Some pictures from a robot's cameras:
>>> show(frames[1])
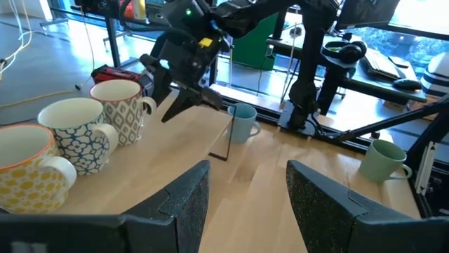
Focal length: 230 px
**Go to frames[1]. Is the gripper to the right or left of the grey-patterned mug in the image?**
right

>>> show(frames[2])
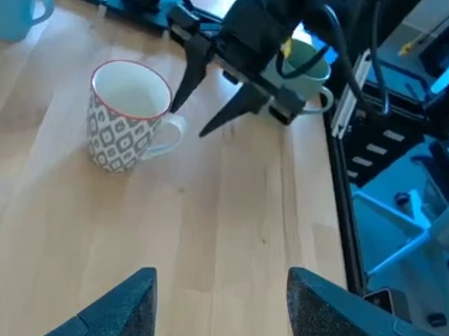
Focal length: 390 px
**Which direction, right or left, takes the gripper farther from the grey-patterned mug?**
right

